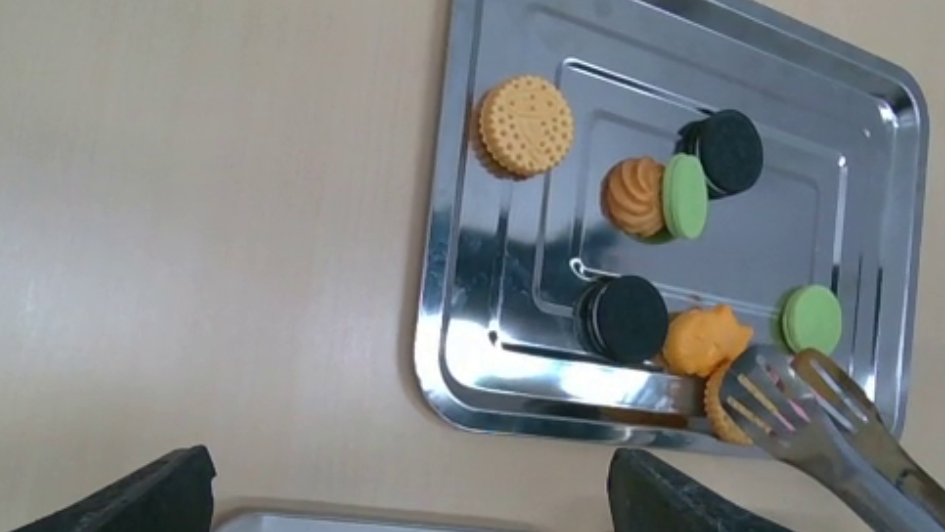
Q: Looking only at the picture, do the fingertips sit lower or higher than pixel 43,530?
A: higher
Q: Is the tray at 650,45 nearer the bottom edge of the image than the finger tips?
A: no
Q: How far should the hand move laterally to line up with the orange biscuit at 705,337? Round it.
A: right by 15 centimeters
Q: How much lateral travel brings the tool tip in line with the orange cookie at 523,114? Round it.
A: right by 5 centimeters
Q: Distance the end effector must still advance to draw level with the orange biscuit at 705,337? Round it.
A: 20 centimeters
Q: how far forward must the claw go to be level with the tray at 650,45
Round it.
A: 32 centimeters
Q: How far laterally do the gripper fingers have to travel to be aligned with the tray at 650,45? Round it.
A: right by 12 centimeters
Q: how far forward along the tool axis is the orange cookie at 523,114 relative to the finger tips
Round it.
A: 25 centimeters
